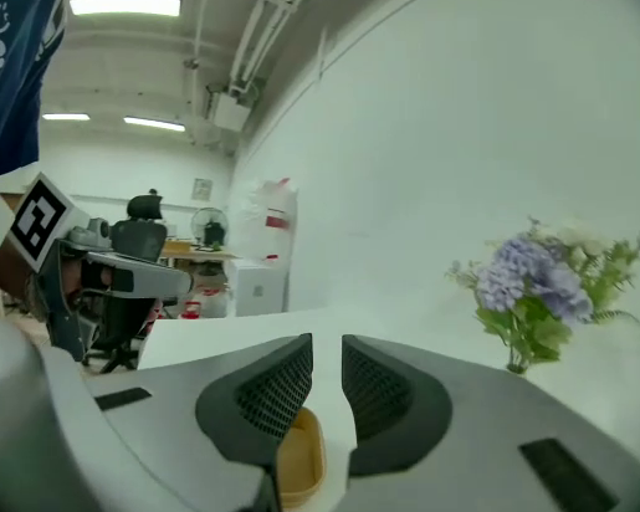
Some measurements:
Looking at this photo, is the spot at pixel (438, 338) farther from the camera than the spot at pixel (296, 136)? No.
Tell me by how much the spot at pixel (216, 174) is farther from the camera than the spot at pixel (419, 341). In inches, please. By about 162.2 in.
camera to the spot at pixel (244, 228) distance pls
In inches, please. Its depth is about 40.2 in.
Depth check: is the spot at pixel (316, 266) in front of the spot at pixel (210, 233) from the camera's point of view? Yes.
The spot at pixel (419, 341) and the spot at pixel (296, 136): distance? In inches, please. Straight line: 54.9 in.
